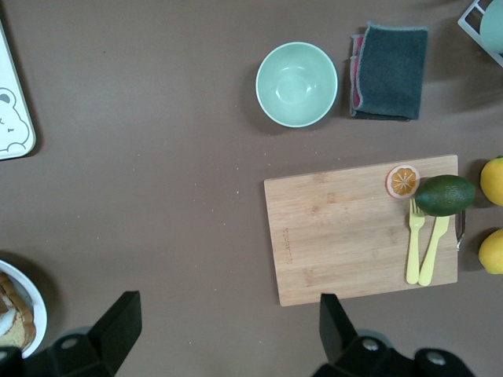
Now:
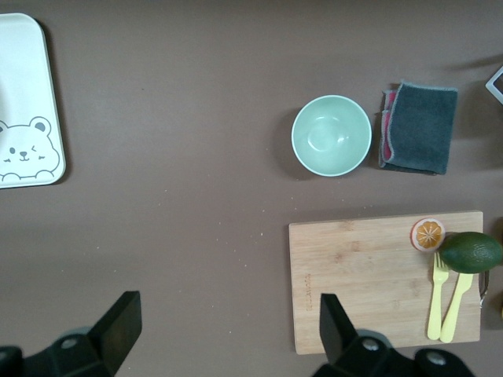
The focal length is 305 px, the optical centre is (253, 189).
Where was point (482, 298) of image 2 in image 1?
[459, 241]
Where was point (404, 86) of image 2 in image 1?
[371, 28]
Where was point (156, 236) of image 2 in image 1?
[133, 201]
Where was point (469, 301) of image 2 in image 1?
[446, 244]
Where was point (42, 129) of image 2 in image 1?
[7, 101]
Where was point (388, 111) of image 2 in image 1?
[356, 56]
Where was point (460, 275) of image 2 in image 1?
[437, 219]
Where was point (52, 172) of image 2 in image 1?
[23, 144]
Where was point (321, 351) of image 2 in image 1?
[304, 302]
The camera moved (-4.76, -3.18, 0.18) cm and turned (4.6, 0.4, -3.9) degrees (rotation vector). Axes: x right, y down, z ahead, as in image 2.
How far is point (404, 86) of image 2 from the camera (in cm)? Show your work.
Match in image 1: (371, 28)
Lens distortion: small
Corrected for the turn = (371, 28) rotated by (-4.6, -0.4, 3.9) degrees = (374, 66)
Disparity in x = 374 - 404 = -30 px
Pixels from centre = 374 - 253 = 121 px
Depth = (focal length * move right - pixels from centre * move ahead) / disparity = (305 * (-4.76) - 121 * 0.18) / (-30) = (-1451.8 - 21.78) / (-30) = -1473.58 / (-30) = 49.1 cm
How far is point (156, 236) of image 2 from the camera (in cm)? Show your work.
Match in image 1: (133, 201)
Lens distortion: small
Corrected for the turn = (133, 201) rotated by (-4.6, -0.4, 3.9) degrees = (129, 217)
Disparity in x = 129 - 156 = -27 px
Pixels from centre = 129 - 253 = -124 px
Depth = (focal length * move right - pixels from centre * move ahead) / disparity = (305 * (-4.76) - (-124) * 0.18) / (-27) = (-1451.8 - (-22.32)) / (-27) = -1429.48 / (-27) = 52.9 cm
